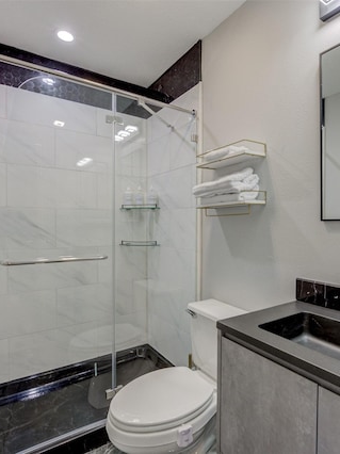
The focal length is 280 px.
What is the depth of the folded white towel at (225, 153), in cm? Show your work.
Edges: (203, 161), (245, 146)
Physical size ≈ 23.8 cm
Apparent size = √((245 - 203)² + (161 - 146)²) = 45 px
Depth = focal length × physical size / apparent size = 280 × 23.8 / 45 = 148.1 cm
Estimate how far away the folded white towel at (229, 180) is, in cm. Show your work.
Edges: (195, 196), (257, 175)
Physical size ≈ 33.3 cm
Apparent size = √((257 - 195)² + (196 - 175)²) = 65 px
Depth = focal length × physical size / apparent size = 280 × 33.3 / 65 = 143.4 cm
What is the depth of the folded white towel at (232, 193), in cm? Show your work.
Edges: (198, 198), (259, 191)
Physical size ≈ 31.0 cm
Apparent size = √((259 - 198)² + (198 - 191)²) = 61 px
Depth = focal length × physical size / apparent size = 280 × 31.0 / 61 = 142.3 cm
